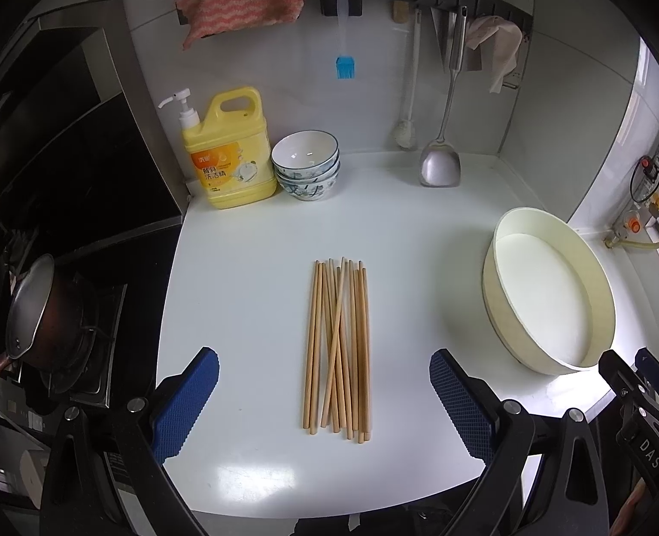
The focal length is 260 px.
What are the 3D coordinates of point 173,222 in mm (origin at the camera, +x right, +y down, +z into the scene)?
(-321, -96, 468)

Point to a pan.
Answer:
(37, 320)

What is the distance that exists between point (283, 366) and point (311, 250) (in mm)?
186

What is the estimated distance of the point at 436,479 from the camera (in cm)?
22.0

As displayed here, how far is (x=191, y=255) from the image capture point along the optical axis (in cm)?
42.1

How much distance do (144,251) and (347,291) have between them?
41.0cm

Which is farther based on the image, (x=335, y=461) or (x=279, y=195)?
(x=279, y=195)

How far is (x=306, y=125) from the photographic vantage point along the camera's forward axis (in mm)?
449

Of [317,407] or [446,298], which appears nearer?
[317,407]

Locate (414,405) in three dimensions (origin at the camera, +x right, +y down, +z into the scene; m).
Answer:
(0.104, 0.166, 0.279)

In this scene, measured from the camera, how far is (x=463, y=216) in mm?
457

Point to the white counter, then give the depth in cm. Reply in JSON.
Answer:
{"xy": [247, 264], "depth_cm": 40.6}

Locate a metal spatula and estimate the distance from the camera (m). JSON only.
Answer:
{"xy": [440, 160], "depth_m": 0.448}

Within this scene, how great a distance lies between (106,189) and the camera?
0.364 meters

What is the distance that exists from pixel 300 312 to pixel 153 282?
27.9 centimetres

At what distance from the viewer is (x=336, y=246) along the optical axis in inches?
16.50

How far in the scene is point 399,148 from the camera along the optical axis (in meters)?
0.514

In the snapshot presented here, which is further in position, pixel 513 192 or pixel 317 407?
pixel 513 192

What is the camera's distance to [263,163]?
423mm

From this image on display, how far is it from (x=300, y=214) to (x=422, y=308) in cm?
26.3

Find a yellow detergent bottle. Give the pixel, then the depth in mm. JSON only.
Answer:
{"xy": [230, 157], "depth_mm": 386}
